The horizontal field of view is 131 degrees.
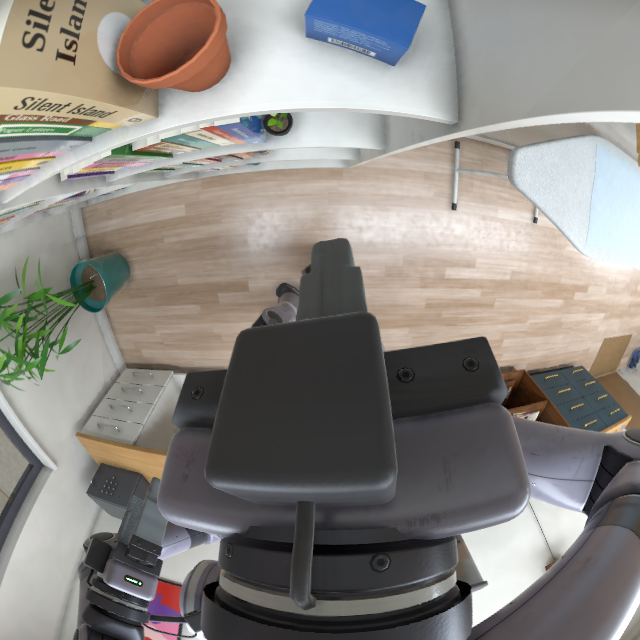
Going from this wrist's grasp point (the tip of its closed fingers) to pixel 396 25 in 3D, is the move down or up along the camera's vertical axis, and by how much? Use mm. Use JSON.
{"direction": "up", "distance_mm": 235}

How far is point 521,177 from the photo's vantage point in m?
0.450

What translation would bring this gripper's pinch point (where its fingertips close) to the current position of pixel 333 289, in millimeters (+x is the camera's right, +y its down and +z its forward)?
(-3, 21, -40)

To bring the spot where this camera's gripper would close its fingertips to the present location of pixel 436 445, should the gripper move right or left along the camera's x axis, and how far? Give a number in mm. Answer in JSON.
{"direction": "right", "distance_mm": 17}

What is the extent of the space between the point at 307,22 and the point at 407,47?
9.6 centimetres

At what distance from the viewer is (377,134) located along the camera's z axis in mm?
517

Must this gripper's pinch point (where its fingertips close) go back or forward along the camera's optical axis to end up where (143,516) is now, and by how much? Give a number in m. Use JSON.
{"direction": "forward", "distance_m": 0.028}

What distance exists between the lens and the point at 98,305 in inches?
48.99

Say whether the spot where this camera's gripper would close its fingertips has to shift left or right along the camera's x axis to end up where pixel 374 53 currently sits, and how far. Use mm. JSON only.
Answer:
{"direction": "right", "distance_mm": 46}

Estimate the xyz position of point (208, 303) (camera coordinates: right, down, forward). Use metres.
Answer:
(-0.649, -0.096, 1.535)

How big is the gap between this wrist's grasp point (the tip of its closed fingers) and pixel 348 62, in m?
0.239

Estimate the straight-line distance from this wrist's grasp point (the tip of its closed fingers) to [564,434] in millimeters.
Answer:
255

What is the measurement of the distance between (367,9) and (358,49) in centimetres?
5.1

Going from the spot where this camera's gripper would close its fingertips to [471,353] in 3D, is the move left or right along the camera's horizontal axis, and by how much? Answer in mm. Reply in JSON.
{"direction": "right", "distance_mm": 32}

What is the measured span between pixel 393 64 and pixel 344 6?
0.275ft

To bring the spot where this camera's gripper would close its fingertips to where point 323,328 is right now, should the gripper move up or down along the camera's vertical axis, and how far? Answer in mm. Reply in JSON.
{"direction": "down", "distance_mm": 35}

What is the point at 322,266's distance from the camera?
0.127 metres

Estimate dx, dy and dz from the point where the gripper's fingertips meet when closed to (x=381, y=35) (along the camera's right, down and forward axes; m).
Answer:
(0.047, -0.221, -0.003)

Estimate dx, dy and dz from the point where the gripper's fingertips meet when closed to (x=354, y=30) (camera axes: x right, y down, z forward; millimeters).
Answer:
(23, -227, -2)

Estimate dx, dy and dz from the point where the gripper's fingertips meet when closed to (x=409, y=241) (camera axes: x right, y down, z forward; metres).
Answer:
(0.468, -0.384, 1.240)
